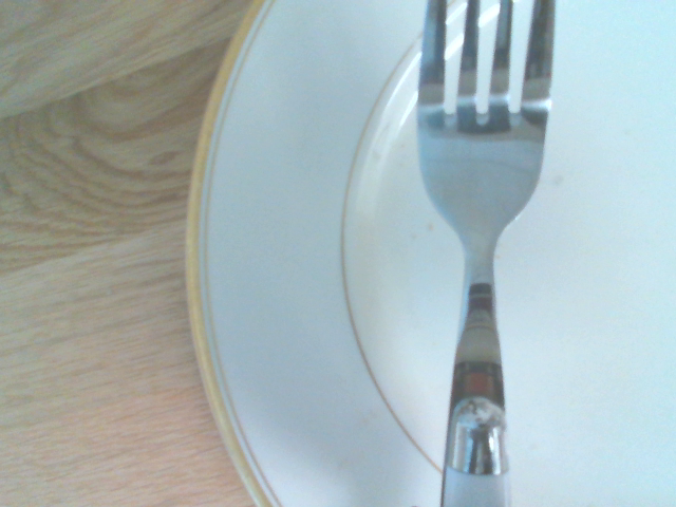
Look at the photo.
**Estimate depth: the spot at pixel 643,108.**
About 176 millimeters

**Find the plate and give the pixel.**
275,316

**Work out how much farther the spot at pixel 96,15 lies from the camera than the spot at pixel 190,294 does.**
About 32 millimeters

